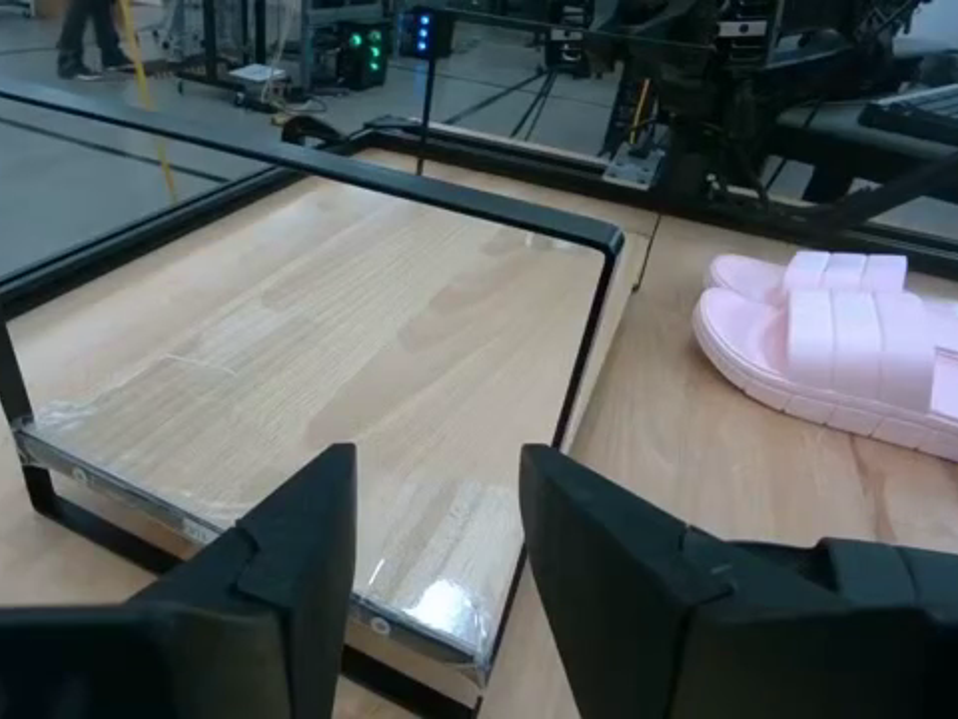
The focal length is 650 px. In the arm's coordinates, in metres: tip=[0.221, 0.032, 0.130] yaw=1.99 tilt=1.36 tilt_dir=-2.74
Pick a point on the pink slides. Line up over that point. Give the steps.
Pink slides: pixel (861, 340)
Going straight down, the gripper lands: below the image
Gap right in the image ~ 0.281 m
Gap up in the image ~ 0.247 m
Image right, in the arm's axes = (cos(yaw), sin(yaw)) = (cos(1.99), sin(1.99)) = (-0.407, 0.913)
Image up, in the arm's axes = (-sin(yaw), cos(yaw)) = (-0.913, -0.407)
Move = gap right * image right + gap up * image up = 0.281 * (-0.407, 0.913) + 0.247 * (-0.913, -0.407) = (-0.340, 0.156) m
New position = tip + move = (0.221, 0.032) + (-0.340, 0.156) = (-0.119, 0.188) m
Distance to move = sqrt((-0.340)**2 + 0.156**2) = 0.374 m
Lined up before the move (within 0.02 m)? 0.374 >= 0.02, so no
